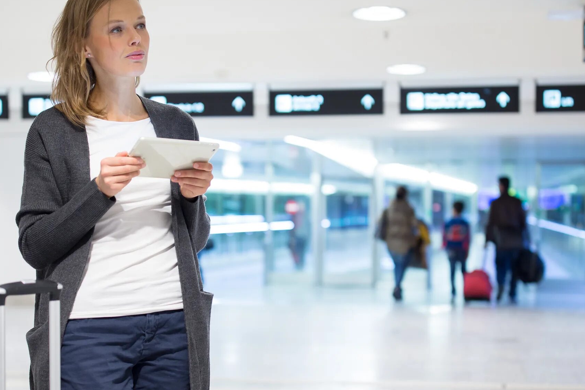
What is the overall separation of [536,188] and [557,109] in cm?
849

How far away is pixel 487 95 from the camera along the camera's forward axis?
927 cm

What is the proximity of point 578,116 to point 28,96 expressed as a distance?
6766mm

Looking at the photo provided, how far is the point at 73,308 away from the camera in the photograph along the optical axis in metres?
2.04

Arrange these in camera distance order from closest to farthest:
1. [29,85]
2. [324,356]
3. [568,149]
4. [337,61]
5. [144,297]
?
[144,297], [324,356], [337,61], [29,85], [568,149]

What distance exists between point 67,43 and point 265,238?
15.1 meters

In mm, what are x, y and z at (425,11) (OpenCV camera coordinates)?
(1016, -1398, 7180)

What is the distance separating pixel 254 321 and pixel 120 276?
28.9ft

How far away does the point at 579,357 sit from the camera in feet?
25.6

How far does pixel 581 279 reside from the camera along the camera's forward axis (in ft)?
56.3

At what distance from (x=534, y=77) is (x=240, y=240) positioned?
963 cm

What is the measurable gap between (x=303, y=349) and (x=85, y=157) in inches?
251

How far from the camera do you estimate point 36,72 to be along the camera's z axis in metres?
10.1

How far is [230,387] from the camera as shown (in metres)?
6.37

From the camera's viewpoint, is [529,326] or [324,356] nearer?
[324,356]

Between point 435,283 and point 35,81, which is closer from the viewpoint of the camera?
point 35,81

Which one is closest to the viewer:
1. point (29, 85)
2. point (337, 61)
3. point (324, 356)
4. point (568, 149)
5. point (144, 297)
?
point (144, 297)

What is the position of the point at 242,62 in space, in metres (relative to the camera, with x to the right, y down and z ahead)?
(-0.52, -1.36, 9.58)

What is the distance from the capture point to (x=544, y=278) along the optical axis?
57.1 ft

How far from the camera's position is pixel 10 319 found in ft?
35.3

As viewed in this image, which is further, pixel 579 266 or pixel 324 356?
pixel 579 266

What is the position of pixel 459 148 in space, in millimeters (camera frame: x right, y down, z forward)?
(2890, -791, 16067)

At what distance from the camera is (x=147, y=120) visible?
7.44 feet
